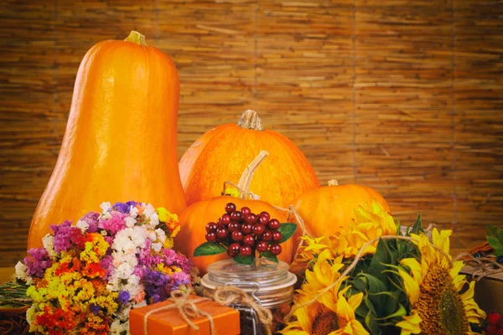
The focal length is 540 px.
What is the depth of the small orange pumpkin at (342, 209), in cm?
106.1
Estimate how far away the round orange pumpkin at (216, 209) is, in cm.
100.8
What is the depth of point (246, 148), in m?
1.275
